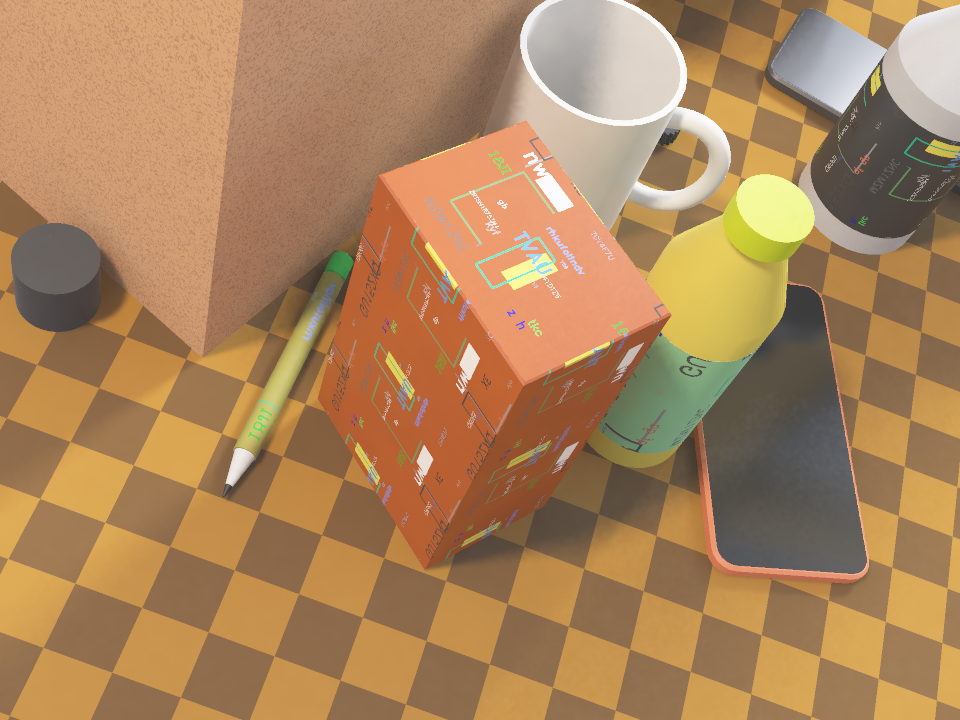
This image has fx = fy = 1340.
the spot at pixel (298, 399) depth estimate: 0.585 metres
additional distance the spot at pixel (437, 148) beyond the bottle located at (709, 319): 0.141 metres
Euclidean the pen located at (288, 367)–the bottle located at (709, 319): 0.185 metres
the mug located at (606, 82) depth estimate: 0.653 metres
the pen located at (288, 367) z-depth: 0.580 metres
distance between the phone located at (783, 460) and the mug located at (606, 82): 0.200 metres
